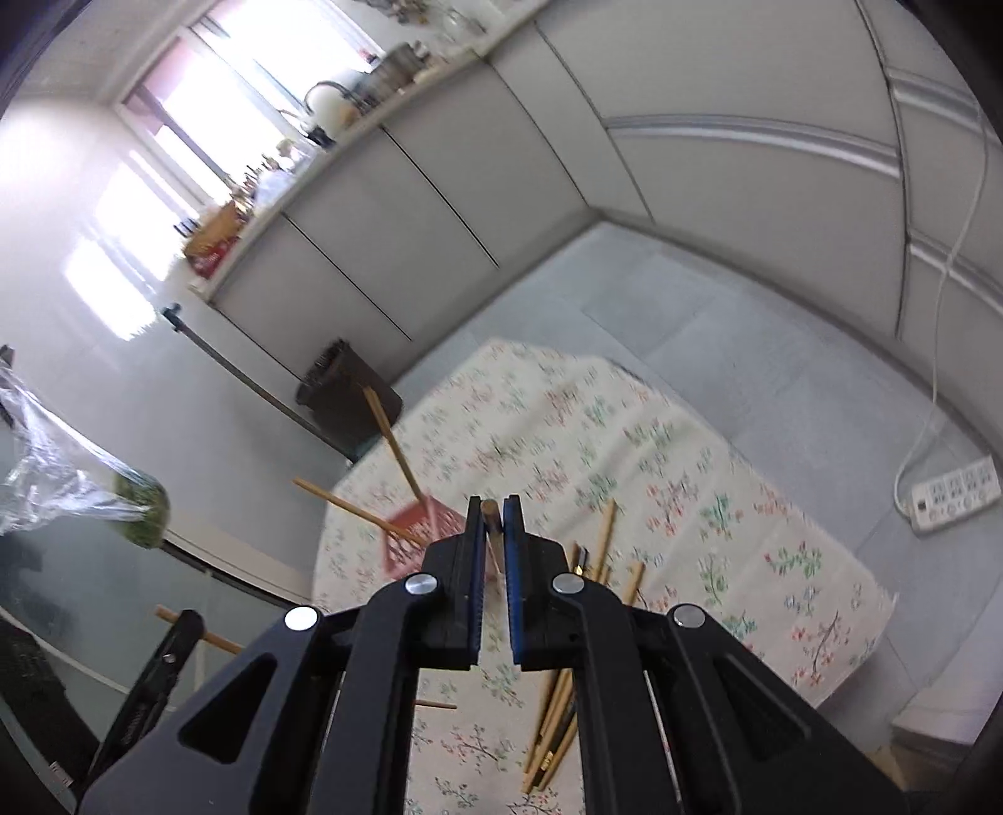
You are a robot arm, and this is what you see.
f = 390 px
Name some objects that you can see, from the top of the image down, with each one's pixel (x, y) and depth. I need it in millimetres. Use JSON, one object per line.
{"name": "black trash bin", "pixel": [332, 390], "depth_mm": 1074}
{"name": "pink plastic basket", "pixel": [402, 558], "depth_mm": 384}

